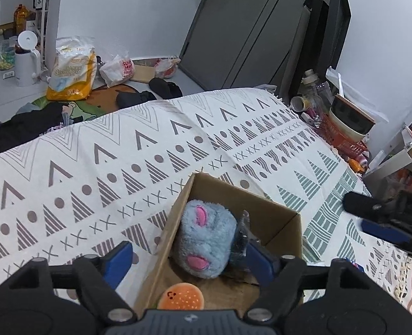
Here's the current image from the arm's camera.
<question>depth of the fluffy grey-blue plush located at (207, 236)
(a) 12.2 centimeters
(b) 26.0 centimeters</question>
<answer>b</answer>
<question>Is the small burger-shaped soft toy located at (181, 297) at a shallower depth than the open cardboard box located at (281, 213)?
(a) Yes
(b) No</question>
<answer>a</answer>
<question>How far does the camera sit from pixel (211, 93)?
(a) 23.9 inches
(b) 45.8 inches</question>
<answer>a</answer>
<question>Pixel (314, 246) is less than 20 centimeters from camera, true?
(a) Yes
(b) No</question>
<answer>b</answer>
